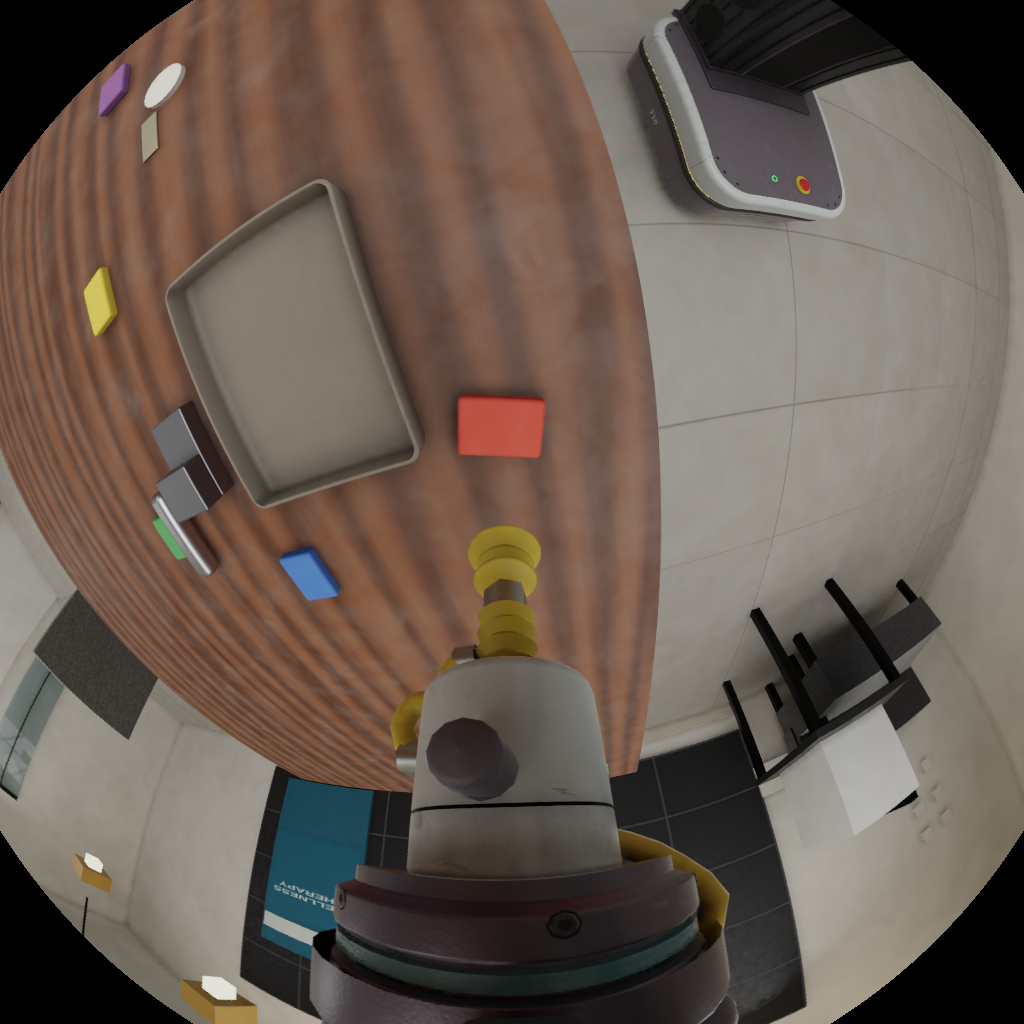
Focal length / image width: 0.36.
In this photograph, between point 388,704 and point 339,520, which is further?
point 388,704

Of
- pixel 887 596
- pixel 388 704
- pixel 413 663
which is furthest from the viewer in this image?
pixel 887 596

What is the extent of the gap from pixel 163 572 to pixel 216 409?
0.286 meters

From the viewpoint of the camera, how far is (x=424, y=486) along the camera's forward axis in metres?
0.248

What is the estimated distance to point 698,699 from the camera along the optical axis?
209.8cm

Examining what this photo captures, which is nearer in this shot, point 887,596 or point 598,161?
point 598,161

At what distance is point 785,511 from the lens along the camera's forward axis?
1.214m

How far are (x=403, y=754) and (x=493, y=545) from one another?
69 mm

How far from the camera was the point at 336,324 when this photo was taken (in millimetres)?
180

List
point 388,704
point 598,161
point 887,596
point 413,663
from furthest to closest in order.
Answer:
point 887,596 > point 388,704 > point 413,663 > point 598,161

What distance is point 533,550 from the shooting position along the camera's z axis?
120 mm

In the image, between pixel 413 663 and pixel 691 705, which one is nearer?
pixel 413 663

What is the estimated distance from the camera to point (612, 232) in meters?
0.159

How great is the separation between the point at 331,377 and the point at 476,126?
179mm

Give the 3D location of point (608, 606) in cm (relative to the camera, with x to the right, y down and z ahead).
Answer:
(9.0, 8.8, 32.3)

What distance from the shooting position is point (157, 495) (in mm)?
216

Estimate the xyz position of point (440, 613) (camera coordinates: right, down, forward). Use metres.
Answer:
(-0.066, 0.093, 0.321)

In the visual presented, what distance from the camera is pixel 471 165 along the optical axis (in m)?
0.135

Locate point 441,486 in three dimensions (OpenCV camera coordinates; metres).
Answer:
(-0.049, -0.018, 0.248)

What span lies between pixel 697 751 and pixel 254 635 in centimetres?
285.1

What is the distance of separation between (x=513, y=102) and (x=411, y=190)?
0.271 feet

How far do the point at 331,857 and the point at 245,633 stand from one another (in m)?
3.143

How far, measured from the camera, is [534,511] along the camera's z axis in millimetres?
262
